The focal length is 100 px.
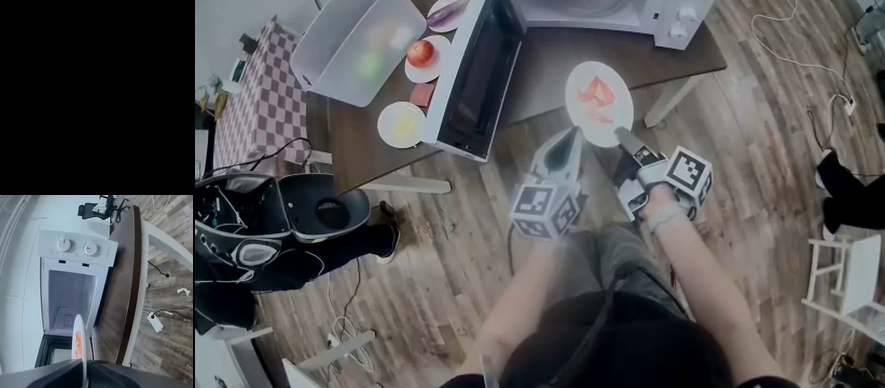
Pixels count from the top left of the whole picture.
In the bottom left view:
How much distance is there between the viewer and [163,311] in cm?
85.0

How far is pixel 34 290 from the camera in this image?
208.5cm

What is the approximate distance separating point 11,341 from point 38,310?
1203 millimetres

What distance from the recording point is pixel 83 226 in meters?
2.503

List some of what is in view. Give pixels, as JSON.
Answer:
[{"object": "plate", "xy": [80, 338]}]

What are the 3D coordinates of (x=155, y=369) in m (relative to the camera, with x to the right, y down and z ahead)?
(0.619, 0.729, 0.692)

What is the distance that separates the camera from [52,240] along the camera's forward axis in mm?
250

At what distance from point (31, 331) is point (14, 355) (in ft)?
3.189

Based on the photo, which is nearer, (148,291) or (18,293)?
(148,291)

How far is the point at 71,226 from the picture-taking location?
2.463 m

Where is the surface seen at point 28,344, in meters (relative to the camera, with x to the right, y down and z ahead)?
(-1.735, 1.292, 1.840)

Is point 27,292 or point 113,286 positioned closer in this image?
point 113,286

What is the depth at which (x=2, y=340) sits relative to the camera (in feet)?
5.385

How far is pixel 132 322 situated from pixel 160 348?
876 mm

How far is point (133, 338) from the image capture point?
0.246 meters

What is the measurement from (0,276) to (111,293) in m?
2.998

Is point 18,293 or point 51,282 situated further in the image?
point 18,293

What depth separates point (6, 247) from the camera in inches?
69.62
